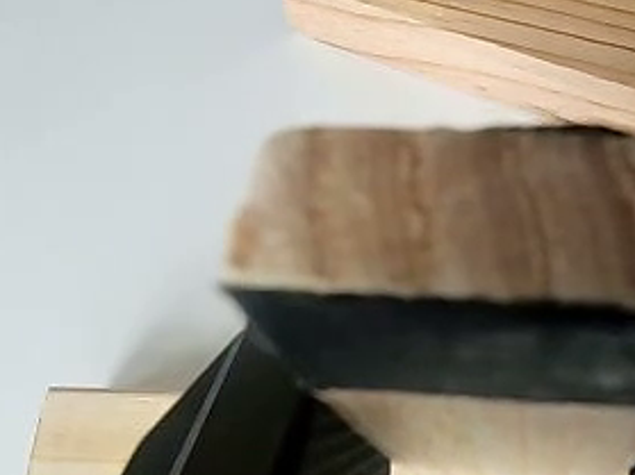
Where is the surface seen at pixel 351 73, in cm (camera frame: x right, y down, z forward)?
(1.2, -5.7, 24.1)

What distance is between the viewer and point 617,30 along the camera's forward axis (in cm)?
18.3

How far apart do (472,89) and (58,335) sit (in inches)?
5.46

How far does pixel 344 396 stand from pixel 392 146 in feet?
0.079

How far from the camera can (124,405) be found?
17.8 cm

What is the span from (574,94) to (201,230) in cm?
11.9

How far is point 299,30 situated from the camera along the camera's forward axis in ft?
0.841

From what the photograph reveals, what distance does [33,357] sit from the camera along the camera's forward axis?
21.3cm

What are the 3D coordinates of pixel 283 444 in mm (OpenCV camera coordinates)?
(-3, 18, 65)

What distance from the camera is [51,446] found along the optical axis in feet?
0.588

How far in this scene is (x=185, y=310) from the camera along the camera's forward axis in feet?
0.678

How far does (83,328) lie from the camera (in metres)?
0.214

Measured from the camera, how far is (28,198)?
24.9 cm

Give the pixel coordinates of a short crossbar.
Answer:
(501, 226)
